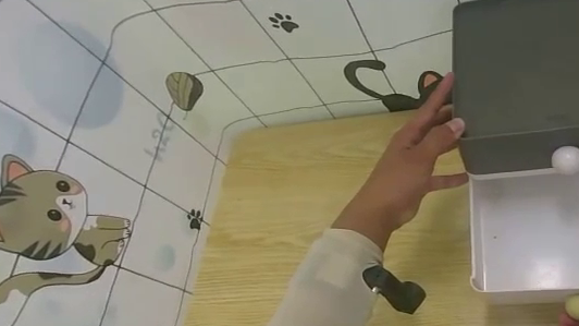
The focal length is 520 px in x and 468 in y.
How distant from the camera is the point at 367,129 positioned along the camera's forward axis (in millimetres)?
794

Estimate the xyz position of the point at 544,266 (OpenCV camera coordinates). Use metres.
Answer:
(0.260, 0.116, 0.487)

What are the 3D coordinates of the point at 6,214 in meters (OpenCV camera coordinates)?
(-0.262, 0.057, 0.549)

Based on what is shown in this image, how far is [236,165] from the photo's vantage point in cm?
86.5

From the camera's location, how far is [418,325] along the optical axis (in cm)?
57.5

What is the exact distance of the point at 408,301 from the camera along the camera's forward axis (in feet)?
1.48

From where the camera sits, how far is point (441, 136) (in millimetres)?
453

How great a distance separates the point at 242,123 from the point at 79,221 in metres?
0.34

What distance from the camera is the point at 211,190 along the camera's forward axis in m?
0.84

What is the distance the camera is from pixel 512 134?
0.46m

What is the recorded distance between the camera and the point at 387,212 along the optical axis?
46.0cm

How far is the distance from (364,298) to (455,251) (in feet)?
0.78

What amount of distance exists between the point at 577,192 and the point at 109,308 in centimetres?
54.8

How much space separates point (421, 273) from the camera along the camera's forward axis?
617 millimetres

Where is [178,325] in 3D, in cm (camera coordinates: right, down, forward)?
(-14.8, 24.4, 71.5)

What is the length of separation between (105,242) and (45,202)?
8.5cm

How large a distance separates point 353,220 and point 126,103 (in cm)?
36.8

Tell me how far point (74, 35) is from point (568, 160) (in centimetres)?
53.2
